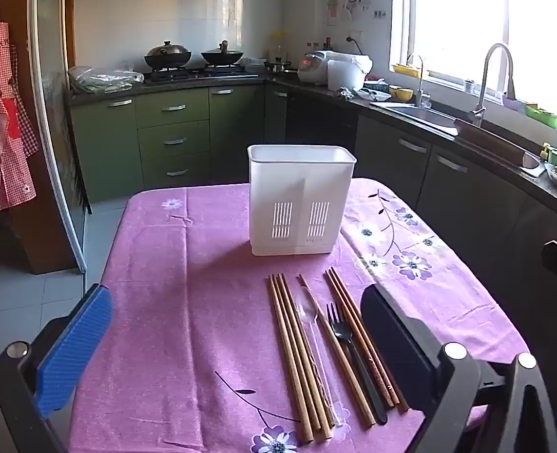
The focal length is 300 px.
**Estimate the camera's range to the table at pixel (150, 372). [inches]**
roughly 11.0in

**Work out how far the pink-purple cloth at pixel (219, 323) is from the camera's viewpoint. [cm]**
roughly 35.1cm

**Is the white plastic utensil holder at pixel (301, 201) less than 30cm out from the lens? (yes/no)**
no

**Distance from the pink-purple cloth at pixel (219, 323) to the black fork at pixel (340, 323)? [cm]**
roughly 15.2cm

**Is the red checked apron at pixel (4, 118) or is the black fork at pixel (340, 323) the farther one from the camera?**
the red checked apron

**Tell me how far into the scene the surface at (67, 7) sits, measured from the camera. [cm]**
roughly 123.0cm

